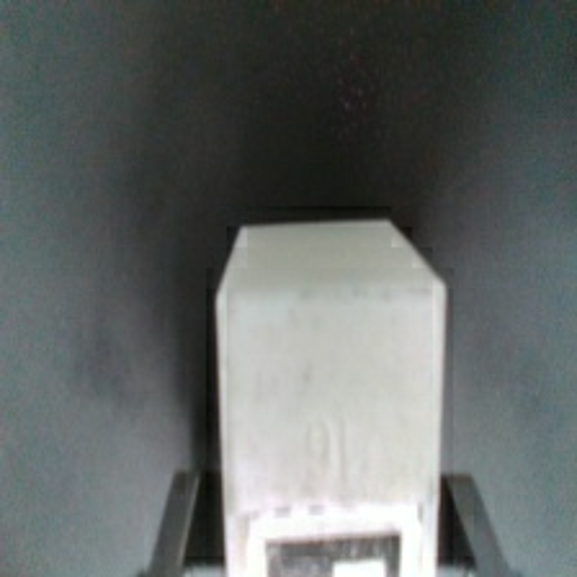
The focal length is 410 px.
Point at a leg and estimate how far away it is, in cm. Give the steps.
Position in the image: (325, 361)
Edge pixels: (220, 397), (441, 397)
Apparent size = 441 − 220 = 221 px
Physical size ≈ 3.0 cm
Distance = focal length × physical size / apparent size = 410 × 3.0 / 221 = 5.6 cm
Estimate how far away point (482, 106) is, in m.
0.085
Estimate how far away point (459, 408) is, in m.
0.093
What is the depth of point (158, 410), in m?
0.085
